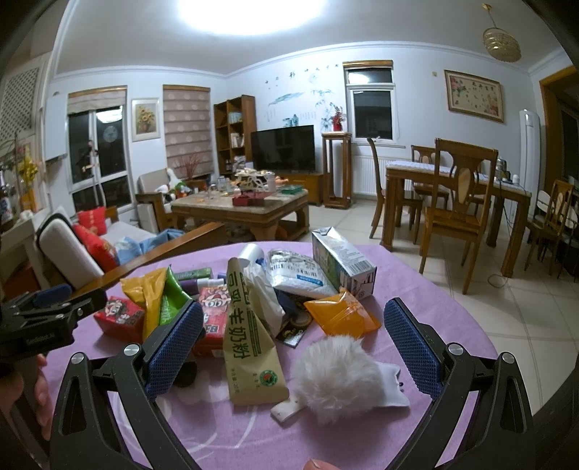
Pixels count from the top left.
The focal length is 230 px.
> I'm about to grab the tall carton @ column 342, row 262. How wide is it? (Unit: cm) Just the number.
5.5
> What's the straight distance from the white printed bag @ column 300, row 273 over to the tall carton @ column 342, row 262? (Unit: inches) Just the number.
2.2
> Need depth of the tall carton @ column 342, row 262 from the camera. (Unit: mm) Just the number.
267
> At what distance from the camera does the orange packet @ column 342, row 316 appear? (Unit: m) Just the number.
0.209
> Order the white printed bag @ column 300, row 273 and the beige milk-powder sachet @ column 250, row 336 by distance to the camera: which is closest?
beige milk-powder sachet
